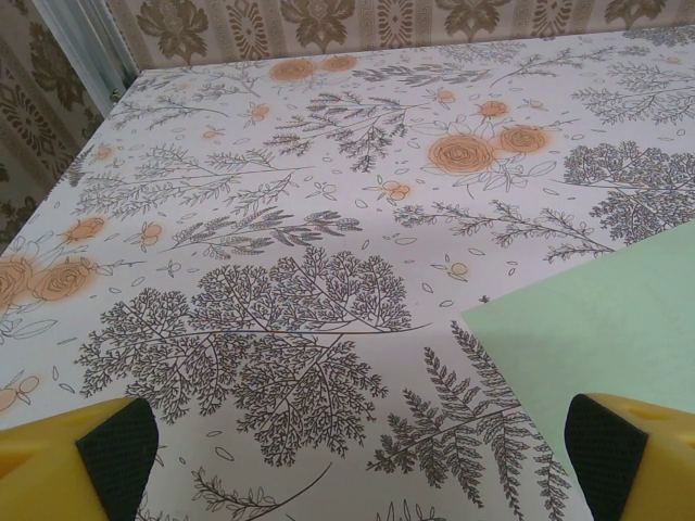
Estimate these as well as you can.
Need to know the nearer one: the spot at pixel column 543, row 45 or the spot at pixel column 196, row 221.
the spot at pixel column 196, row 221
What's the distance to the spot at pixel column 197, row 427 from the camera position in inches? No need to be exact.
7 in
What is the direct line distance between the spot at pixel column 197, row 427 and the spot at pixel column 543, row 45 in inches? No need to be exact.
15 in
